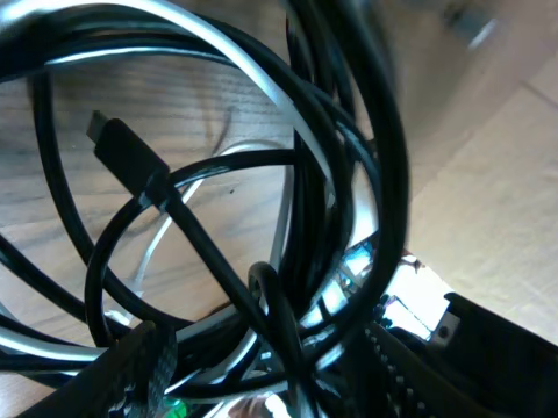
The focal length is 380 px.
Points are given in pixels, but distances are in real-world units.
**Question:** Can you estimate how far the spot at pixel 288,100 is from the spot at pixel 104,372? A rough figure will do.
**Answer:** 8 cm

**Question:** Given the spot at pixel 288,100 and the spot at pixel 104,372, return the one farther from the camera.
**Answer:** the spot at pixel 288,100

**Question:** Kindly provide the distance between the spot at pixel 4,151 and the spot at pixel 438,26. A rough figure will do.
**Answer:** 25 cm

**Question:** Can you tell how far the spot at pixel 485,209 is from the camera? A rough figure will do.
**Answer:** 83 cm

**Question:** I'm trying to figure out if the spot at pixel 438,26 or the spot at pixel 49,59 is closer to the camera. Which?
**Answer:** the spot at pixel 49,59

**Question:** depth of the spot at pixel 4,151
A rough figure will do.
**Answer:** 10 cm

**Question:** How far is the spot at pixel 430,129 from me, looking through this camera? A rough figure will do.
**Answer:** 47 cm

